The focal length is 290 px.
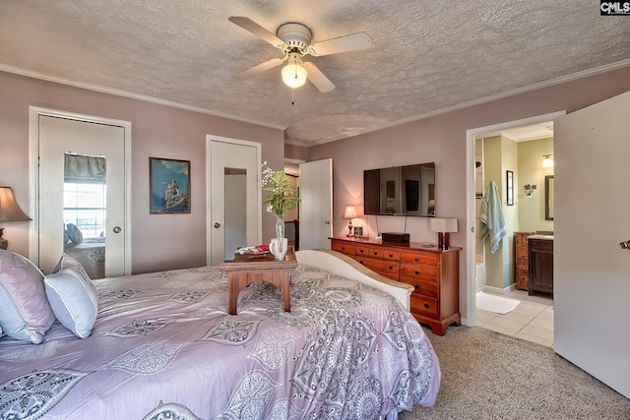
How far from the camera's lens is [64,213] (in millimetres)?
2777

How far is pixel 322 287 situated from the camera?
1.90 metres

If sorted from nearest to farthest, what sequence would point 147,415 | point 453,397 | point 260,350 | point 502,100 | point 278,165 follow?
point 147,415, point 260,350, point 453,397, point 502,100, point 278,165

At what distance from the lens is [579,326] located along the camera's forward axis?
2408 mm

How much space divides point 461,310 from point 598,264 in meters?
1.41

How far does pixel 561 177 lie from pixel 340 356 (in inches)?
101

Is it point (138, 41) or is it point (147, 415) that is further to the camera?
point (138, 41)

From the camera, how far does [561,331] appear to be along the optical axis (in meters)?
2.58

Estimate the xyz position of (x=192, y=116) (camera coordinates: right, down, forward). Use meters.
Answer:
(-1.48, -1.13, 3.49)

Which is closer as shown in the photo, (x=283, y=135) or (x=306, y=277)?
(x=306, y=277)

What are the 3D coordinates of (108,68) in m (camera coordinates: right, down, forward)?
(-1.78, -1.22, 2.49)

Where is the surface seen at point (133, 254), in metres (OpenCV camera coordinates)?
(-1.95, 0.48, 3.10)

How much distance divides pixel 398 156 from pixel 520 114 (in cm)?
145

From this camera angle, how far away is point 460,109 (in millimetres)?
3363

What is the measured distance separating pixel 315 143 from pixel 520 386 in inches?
167

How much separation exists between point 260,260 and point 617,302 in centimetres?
260

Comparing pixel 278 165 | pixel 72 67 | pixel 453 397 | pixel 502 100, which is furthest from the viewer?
pixel 278 165

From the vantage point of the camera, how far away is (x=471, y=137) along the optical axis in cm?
329

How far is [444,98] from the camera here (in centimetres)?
314

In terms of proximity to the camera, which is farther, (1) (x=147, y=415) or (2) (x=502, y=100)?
(2) (x=502, y=100)

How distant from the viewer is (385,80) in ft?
8.82

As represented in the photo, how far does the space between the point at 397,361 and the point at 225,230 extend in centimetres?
276

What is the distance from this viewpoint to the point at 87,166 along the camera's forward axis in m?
2.89
